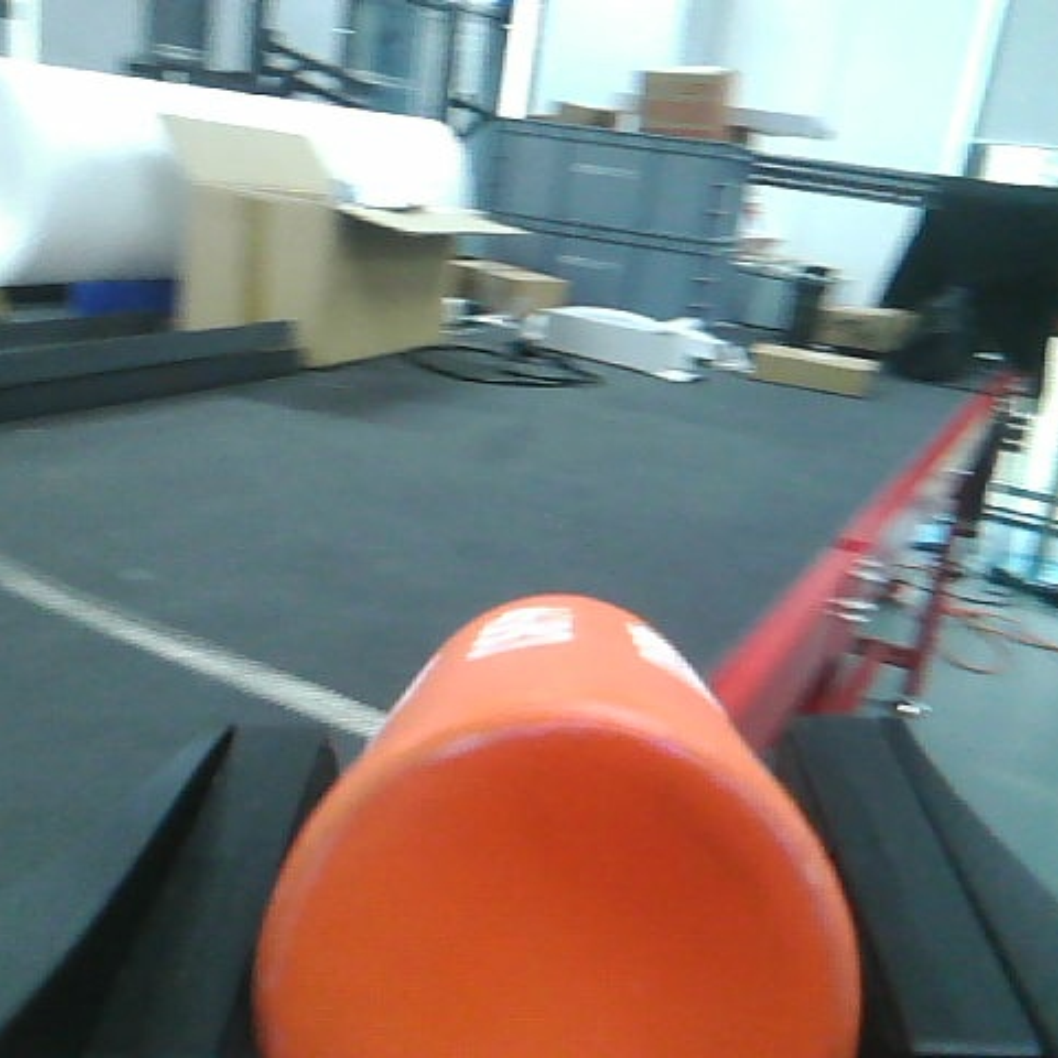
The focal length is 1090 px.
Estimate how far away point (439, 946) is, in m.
0.089
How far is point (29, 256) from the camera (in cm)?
152.5
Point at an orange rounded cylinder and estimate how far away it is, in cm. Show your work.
Pixel: (563, 816)
Endpoints: (307, 825), (810, 825)
Apparent size = 810 − 307 = 503 px
Real size ≈ 4.1 cm
Depth = focal length × real size ÷ apparent size = 1090 × 4.1 ÷ 503 = 8.9 cm
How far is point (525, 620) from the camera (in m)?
0.150
